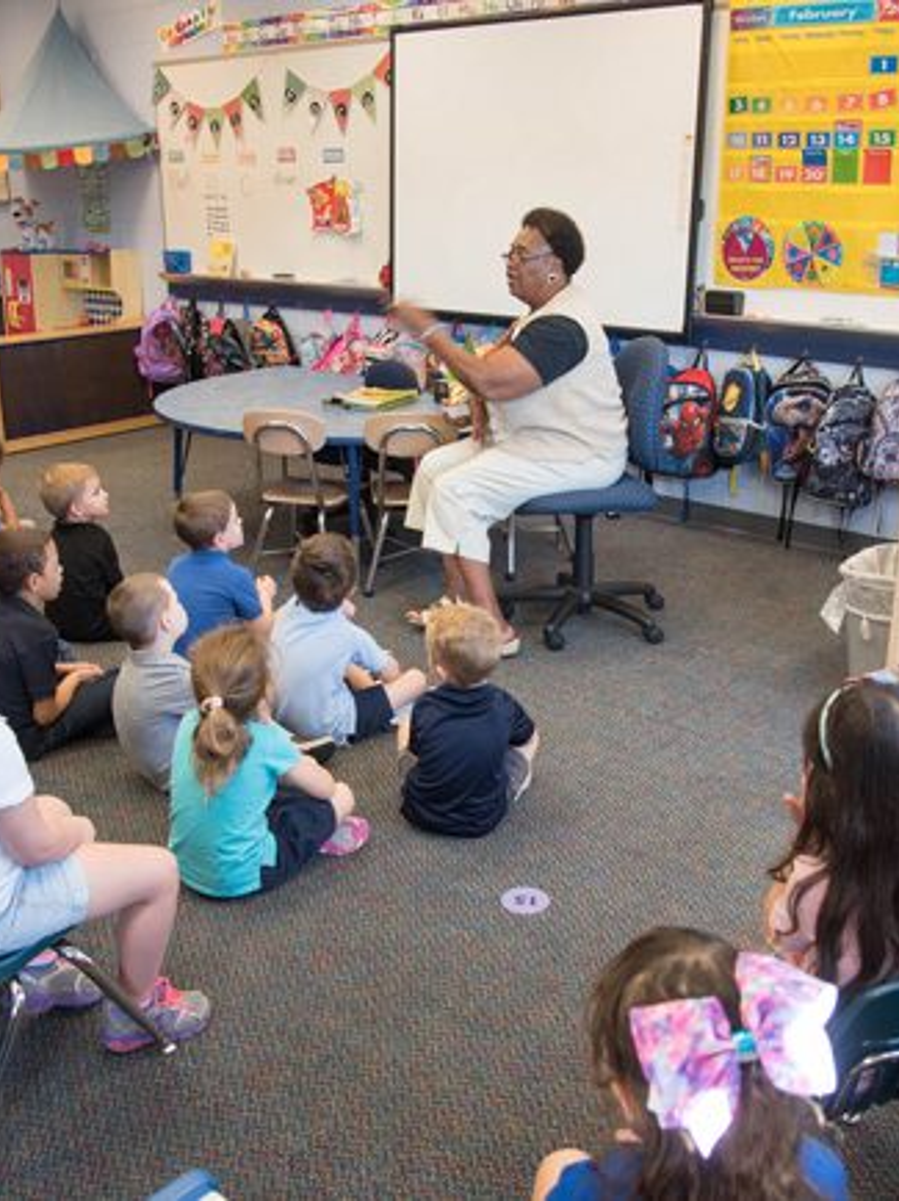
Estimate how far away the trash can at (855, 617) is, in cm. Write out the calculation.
Edge pixels: (869, 545), (855, 675)
True size ≈ 38.7 cm
Apparent size = √((869 − 855)² + (675 − 545)²) = 131 px
Focal length ≈ 1220 px
Distance from the camera = focal length × true size / apparent size = 1220 × 38.7 / 131 = 360.4 cm
